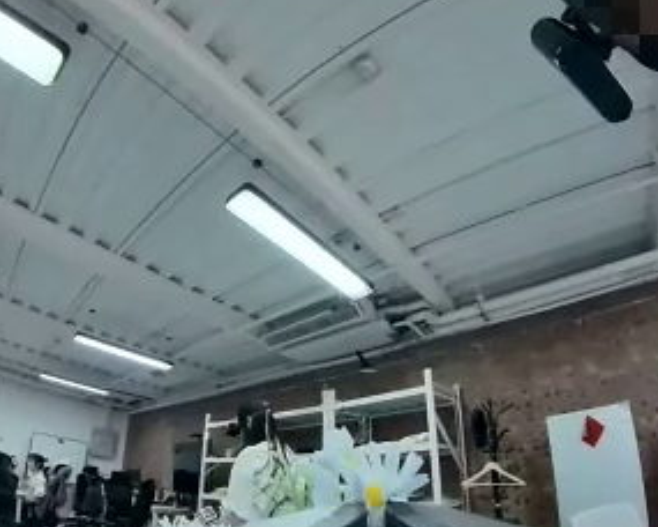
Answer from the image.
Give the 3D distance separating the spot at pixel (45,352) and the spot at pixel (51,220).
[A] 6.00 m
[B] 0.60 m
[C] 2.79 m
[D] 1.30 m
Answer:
[C]
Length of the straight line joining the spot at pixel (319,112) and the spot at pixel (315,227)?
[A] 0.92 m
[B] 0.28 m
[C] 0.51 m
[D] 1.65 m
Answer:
[A]
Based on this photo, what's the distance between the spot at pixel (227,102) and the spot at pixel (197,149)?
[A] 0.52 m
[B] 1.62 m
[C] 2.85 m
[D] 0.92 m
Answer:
[A]
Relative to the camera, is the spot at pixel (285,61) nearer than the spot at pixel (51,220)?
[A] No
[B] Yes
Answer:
[B]
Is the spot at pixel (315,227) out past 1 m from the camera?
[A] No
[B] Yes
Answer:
[B]
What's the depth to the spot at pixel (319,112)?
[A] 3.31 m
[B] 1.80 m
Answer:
[B]
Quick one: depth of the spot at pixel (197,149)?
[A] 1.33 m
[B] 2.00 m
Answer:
[B]
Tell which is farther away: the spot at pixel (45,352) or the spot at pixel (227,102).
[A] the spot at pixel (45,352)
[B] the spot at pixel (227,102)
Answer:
[A]
